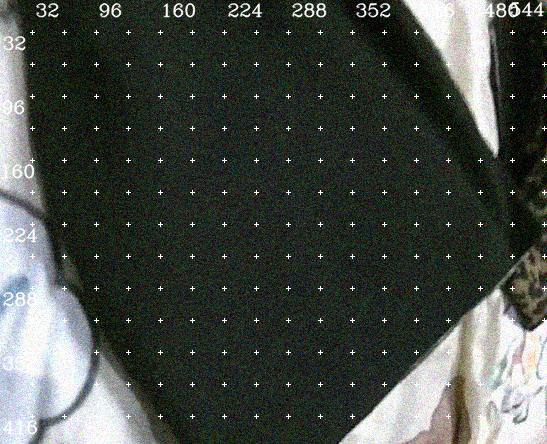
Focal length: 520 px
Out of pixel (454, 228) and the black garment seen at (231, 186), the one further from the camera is pixel (454, 228).
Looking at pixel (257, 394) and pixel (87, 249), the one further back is pixel (257, 394).
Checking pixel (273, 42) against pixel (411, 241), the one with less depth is pixel (273, 42).
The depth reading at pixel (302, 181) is 282 millimeters.
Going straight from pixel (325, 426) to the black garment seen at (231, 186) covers 147 millimeters.
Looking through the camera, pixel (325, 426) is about 285 millimeters away.
